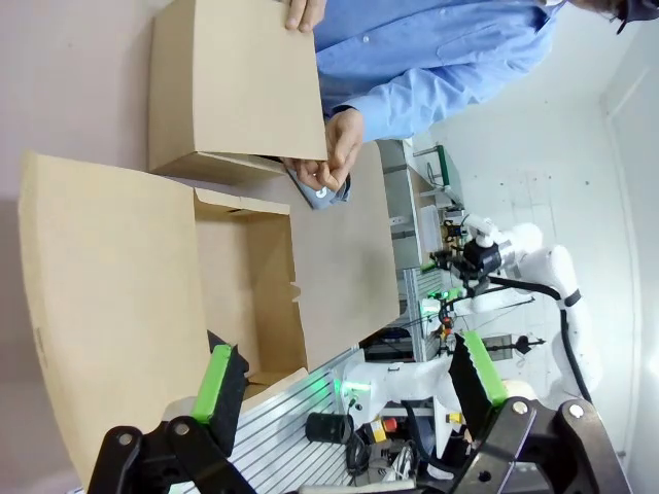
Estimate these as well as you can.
The brown cardboard box at (103, 288) lies at roughly 22.4 centimetres from the camera.
Looking through the camera, the spot at pixel (542, 193) is about 349.8 centimetres away.
The range from the camera to the spot at pixel (130, 175) is 26.3 centimetres.
The Euclidean distance from the brown cardboard box at (103, 288) to the spot at pixel (634, 385) measures 472.5 centimetres.
Of the pair the spot at pixel (634, 385) and the spot at pixel (392, 384), the one farther out is the spot at pixel (634, 385).
The spot at pixel (166, 230) sits 30.2 centimetres from the camera.
